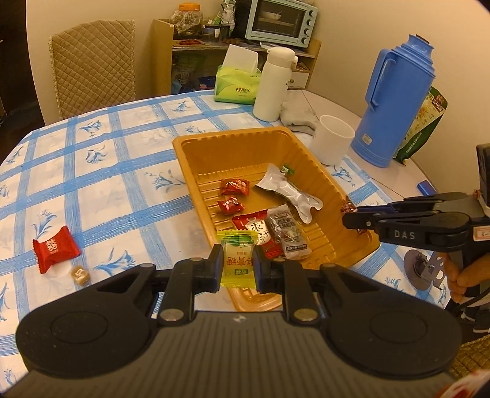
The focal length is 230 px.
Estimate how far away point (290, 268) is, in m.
0.092
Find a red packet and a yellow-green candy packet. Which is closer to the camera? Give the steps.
Red packet: pixel (55, 252), depth ≈ 21.8 cm
Yellow-green candy packet: pixel (238, 260), depth ≈ 14.2 cm
Depths: 14.2 < 21.8
Closer to the camera: yellow-green candy packet
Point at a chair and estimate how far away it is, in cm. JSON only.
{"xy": [95, 64], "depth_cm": 79.7}
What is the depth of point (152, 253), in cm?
27.7
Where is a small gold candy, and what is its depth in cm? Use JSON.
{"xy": [80, 275], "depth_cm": 22.1}
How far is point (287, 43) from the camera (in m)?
1.109
